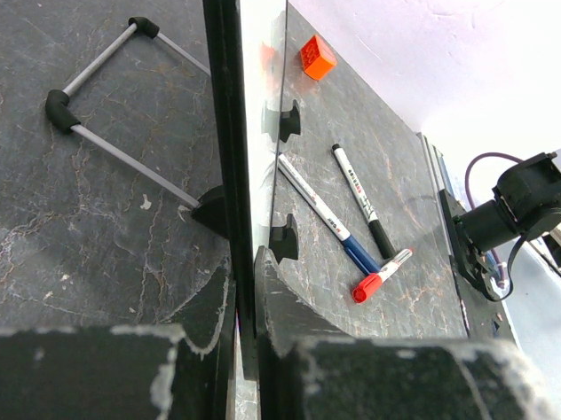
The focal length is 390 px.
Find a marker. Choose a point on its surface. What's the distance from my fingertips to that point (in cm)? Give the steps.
Where the fingertips would meet: pixel (246, 256), depth ≈ 14.9 cm
Marker: pixel (375, 225), depth ≈ 38.8 cm
Forward = object depth − fingertip depth = 38.8 − 14.9 = 23.9 cm
Right of the fingertips ≈ 12.6 cm
Down from the fingertips ≈ -0.2 cm
Distance = √(forward² + right² + down²) = √(23.9² + 12.6² + (-0.2)²) = 27.0 cm
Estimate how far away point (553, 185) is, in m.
0.47
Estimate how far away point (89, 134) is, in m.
0.21
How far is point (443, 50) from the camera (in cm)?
70.3
